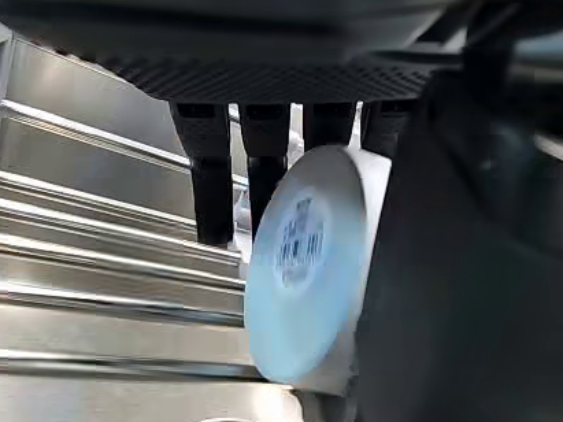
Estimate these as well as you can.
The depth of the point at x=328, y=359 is 0.08 m.
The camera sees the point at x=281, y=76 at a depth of 0.07 m.
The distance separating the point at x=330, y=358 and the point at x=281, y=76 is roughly 0.05 m.
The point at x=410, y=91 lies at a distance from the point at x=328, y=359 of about 0.05 m.
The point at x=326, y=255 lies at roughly 0.09 m from the camera.
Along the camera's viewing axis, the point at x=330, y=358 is 0.08 m out.
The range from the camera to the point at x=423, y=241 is 0.05 m.
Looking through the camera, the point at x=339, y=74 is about 0.07 m away.
